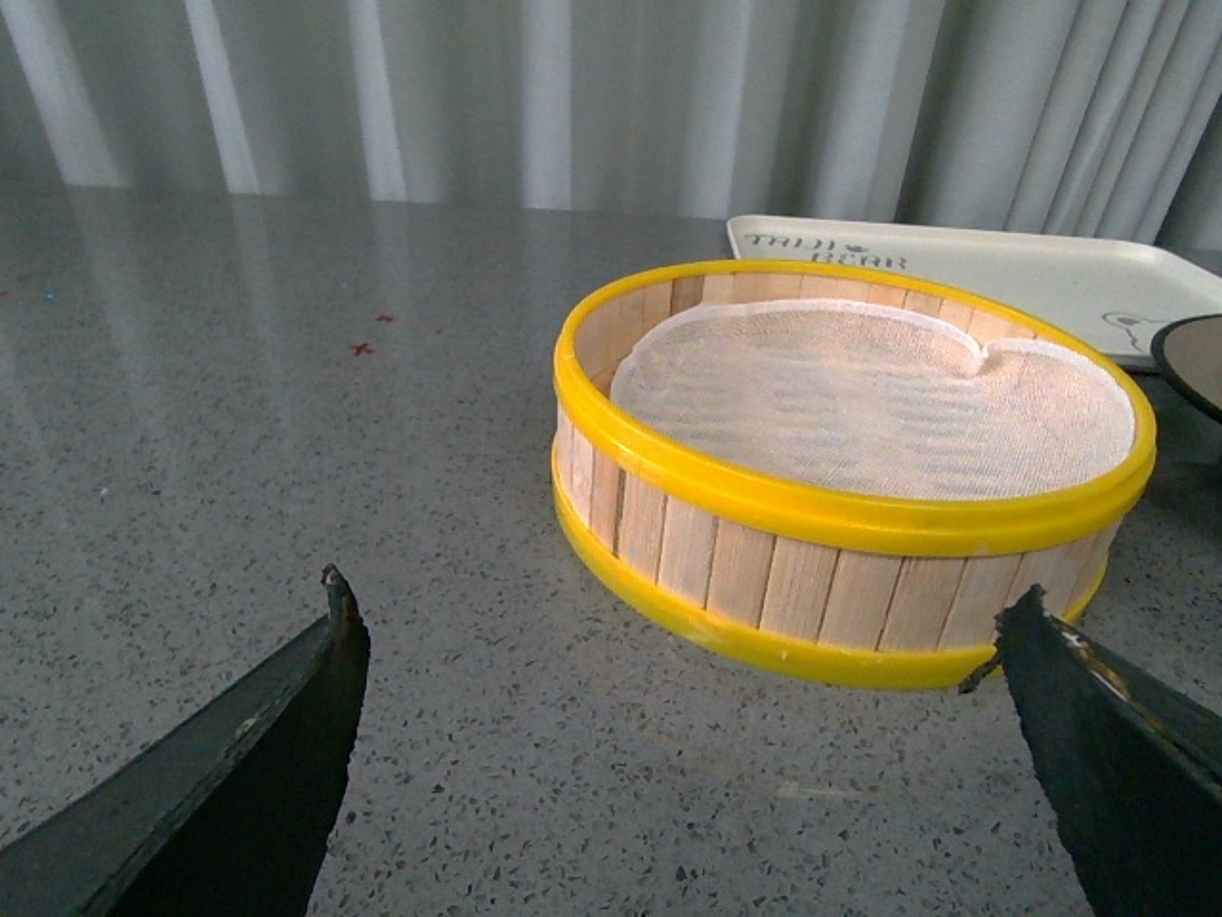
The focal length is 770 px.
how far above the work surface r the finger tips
105 mm
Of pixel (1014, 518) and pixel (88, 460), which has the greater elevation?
pixel (1014, 518)
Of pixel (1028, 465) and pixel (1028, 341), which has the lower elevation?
pixel (1028, 465)
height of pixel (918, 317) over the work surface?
52 mm
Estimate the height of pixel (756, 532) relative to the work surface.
50 mm
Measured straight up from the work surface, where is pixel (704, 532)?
44 mm
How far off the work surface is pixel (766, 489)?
64 mm
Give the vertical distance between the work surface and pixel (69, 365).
0 mm
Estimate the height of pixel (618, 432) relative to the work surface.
63 mm
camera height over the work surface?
176 mm
